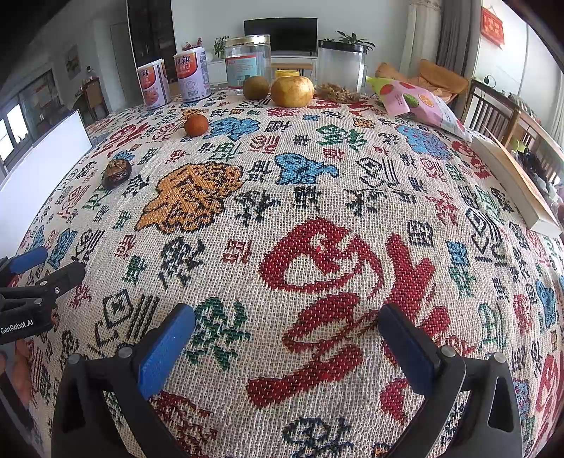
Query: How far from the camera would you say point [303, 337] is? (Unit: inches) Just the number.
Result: 4.0
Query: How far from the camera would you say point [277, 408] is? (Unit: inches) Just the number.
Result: 3.1
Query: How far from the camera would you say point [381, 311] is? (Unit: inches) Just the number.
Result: 3.9
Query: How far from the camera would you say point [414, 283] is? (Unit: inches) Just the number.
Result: 4.6
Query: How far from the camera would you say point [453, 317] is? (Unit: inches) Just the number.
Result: 3.9
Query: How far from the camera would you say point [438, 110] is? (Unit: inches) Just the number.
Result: 9.8
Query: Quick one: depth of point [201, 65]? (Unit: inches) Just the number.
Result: 11.2
